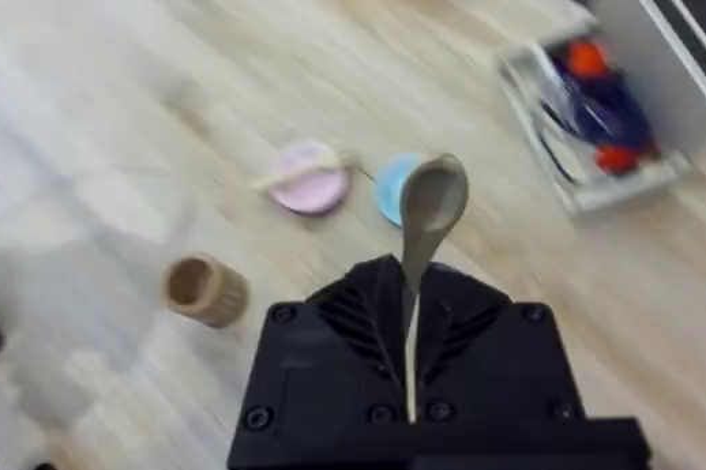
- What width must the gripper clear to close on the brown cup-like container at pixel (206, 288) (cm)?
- About 5.5 centimetres
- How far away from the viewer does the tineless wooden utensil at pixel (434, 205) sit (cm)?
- About 18.8 centimetres
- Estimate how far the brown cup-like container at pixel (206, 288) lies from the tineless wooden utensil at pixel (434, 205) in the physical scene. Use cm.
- About 37.5 centimetres
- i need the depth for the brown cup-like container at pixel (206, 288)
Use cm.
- About 49.4 centimetres
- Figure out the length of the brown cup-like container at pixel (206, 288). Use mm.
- About 80 millimetres
